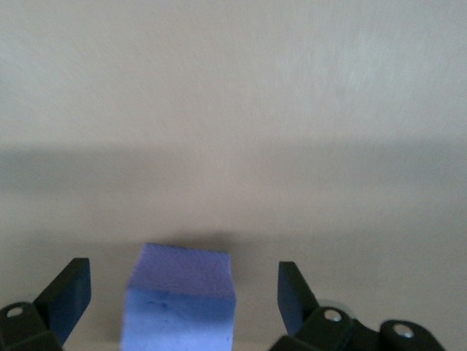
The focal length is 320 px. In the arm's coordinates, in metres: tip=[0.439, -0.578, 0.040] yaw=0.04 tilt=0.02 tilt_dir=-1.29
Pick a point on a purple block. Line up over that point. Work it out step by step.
Purple block: pixel (178, 310)
Going straight down, the gripper lands at: (186, 268)
Error right in the image ~ -0.004 m
Error up in the image ~ -0.014 m
Image right, in the arm's axes = (cos(yaw), sin(yaw)) = (cos(0.04), sin(0.04)) = (0.999, 0.040)
Image up, in the arm's axes = (-sin(yaw), cos(yaw)) = (-0.040, 0.999)
Move = error right * image right + error up * image up = -0.004 * (0.999, 0.040) + (-0.014) * (-0.040, 0.999) = (-0.003, -0.014) m
New position = tip + move = (0.439, -0.578) + (-0.003, -0.014) = (0.436, -0.592) m
Distance to move = sqrt((-0.003)**2 + (-0.014)**2) = 0.014 m
Lined up before moving (within 0.02 m)? 0.014 < 0.02, so yes
